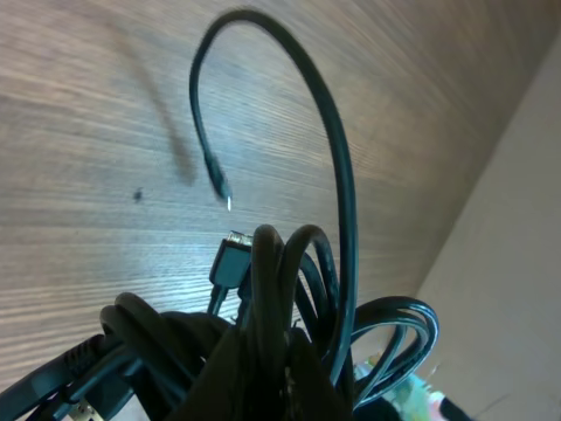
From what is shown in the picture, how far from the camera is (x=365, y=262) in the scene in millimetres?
606

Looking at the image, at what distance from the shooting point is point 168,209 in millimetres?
302

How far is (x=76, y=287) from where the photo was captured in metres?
0.28

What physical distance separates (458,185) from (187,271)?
587mm

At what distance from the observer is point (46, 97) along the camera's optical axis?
0.687 feet

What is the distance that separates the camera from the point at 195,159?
0.980 ft

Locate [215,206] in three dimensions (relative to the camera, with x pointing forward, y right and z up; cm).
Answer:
(33.5, -5.8, 0.4)

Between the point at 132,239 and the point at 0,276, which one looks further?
the point at 132,239

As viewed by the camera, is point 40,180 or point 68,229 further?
point 68,229

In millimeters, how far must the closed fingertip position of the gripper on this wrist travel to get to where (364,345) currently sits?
765

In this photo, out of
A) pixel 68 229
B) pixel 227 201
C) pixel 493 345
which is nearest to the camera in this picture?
pixel 68 229

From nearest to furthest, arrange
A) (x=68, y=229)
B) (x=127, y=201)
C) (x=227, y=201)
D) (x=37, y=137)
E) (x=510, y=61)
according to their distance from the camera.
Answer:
(x=37, y=137)
(x=68, y=229)
(x=127, y=201)
(x=227, y=201)
(x=510, y=61)

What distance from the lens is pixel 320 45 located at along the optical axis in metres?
0.34

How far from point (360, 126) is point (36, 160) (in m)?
0.32

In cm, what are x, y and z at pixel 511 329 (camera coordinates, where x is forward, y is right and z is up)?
(75.7, 45.4, -23.3)

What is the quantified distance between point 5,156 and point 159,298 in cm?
17.8

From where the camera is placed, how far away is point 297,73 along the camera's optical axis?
331 mm

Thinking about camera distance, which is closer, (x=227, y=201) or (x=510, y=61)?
(x=227, y=201)

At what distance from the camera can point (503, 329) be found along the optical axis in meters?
0.77

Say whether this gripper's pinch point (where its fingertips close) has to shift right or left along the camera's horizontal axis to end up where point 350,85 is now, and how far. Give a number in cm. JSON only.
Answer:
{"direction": "right", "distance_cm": 7.5}

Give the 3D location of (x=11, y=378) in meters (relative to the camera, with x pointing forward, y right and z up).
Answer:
(0.272, -0.201, -0.125)

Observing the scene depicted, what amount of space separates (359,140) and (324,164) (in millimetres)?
58

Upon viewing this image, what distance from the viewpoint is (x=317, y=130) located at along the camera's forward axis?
1.254 feet

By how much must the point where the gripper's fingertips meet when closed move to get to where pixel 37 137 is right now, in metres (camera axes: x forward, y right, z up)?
(0.120, -0.137, 0.077)

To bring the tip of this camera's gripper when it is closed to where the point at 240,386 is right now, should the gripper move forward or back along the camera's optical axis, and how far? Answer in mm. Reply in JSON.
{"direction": "back", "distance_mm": 24}

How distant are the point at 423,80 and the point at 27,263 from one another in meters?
0.46

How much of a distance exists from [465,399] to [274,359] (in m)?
0.91
